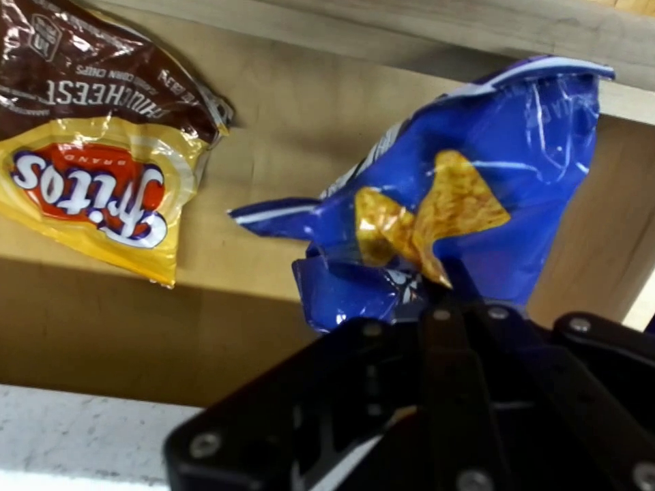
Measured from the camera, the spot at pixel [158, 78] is 23.7 centimeters away.
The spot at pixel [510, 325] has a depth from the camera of 12.1 centimeters.
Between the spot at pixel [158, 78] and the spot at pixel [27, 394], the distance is 14.6 centimeters.
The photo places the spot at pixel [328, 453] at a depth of 11.0 centimeters.
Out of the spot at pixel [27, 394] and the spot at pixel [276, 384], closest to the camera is the spot at pixel [276, 384].
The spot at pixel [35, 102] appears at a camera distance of 24.2 centimeters.
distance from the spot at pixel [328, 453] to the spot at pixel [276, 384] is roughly 2.2 centimeters
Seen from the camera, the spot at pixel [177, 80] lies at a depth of 23.7 centimeters.
